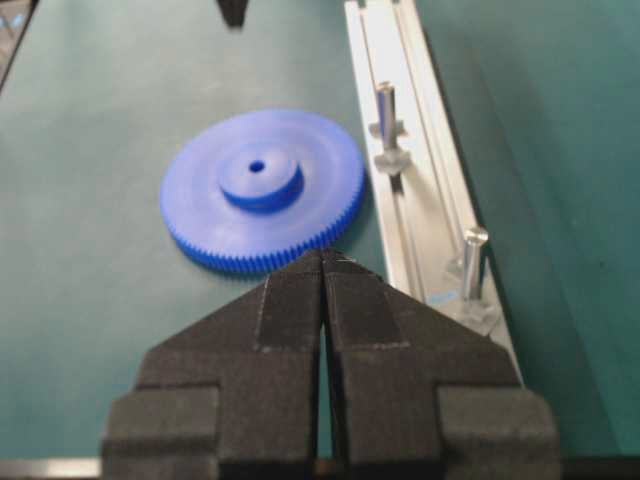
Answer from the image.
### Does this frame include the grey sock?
No

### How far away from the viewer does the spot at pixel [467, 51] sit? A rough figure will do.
532 mm

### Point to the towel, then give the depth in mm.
Not in view

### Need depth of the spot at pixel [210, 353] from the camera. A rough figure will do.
92 mm

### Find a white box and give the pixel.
Not visible

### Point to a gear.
[263, 189]

